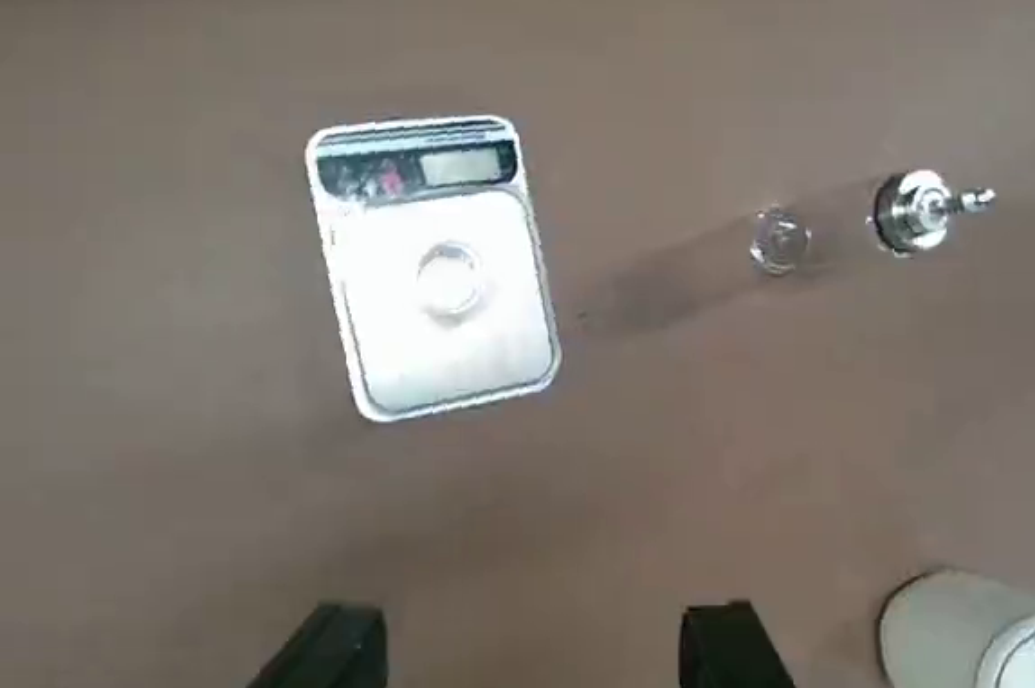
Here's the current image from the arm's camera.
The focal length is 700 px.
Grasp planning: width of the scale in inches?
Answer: It's about 5.8 in across.
